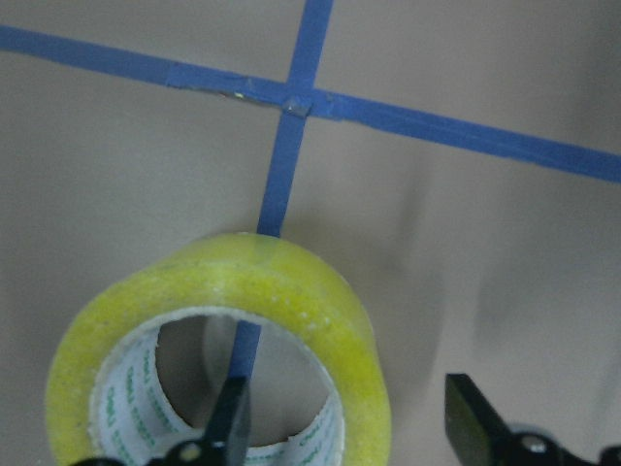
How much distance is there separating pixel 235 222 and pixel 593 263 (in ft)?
0.47

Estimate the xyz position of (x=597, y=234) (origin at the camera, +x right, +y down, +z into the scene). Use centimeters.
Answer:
(11.2, 0.0, 17.6)

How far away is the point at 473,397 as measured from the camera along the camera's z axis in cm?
13.5

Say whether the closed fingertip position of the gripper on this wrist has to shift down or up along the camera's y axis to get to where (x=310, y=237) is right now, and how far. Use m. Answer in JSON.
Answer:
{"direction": "up", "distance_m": 0.057}

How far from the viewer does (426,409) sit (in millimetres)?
191

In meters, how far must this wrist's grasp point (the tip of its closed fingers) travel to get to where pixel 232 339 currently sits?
0.06

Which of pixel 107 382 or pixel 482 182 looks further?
pixel 482 182

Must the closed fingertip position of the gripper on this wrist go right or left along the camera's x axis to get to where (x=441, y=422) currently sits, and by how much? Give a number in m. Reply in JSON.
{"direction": "right", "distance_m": 0.043}

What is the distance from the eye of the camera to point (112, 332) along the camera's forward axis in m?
0.14

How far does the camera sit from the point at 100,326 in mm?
140

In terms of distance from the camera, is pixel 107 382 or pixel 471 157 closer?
pixel 107 382

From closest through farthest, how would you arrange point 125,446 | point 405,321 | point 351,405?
point 351,405, point 125,446, point 405,321

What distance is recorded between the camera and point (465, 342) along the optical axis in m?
0.19

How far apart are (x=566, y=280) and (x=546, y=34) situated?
0.309 feet

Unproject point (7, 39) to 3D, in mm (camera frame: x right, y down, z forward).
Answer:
(-120, -77, 177)

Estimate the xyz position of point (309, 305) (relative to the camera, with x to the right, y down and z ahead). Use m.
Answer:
(-0.001, 0.021, 0.135)

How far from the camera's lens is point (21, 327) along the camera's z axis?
197mm

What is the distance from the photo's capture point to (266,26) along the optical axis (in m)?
0.17

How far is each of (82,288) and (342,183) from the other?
119mm

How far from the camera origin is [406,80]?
171 mm

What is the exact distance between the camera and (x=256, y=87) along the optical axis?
0.17m

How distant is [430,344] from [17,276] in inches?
7.00

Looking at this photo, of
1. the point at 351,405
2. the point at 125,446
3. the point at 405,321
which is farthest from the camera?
the point at 405,321

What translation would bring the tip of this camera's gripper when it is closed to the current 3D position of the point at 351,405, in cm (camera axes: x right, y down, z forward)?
(0.0, -0.5, -2.1)

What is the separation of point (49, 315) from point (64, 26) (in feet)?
0.39

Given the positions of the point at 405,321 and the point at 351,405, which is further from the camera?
the point at 405,321

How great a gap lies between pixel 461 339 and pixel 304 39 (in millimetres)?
134
